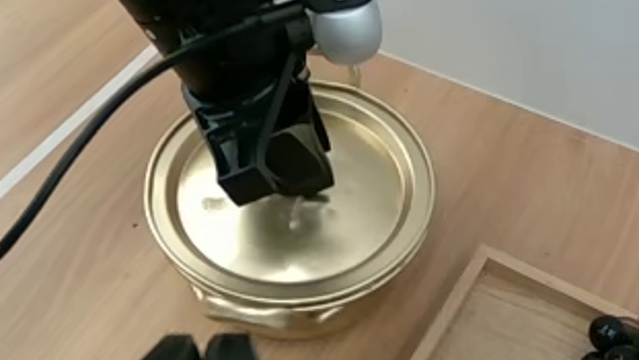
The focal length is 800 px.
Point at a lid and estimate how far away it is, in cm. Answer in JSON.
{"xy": [350, 186], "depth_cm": 47.1}
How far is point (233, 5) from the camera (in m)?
0.350
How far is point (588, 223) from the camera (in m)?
0.531
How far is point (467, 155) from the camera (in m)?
0.576
